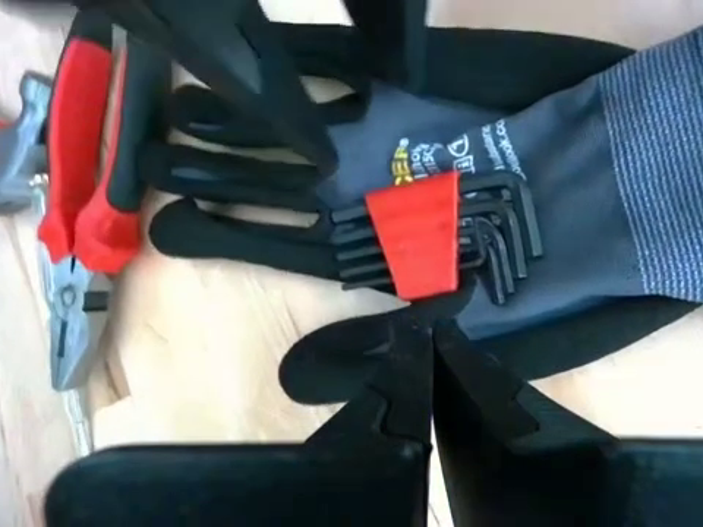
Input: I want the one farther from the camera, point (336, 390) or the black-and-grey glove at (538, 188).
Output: Point (336, 390).
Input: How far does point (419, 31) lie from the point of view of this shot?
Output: 12 cm.
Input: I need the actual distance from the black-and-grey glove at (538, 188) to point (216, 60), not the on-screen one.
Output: 8 cm.
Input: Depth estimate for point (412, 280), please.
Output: 13 cm.
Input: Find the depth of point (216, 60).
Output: 9 cm.
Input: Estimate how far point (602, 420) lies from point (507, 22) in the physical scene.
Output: 12 cm.
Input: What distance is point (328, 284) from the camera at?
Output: 16 cm.
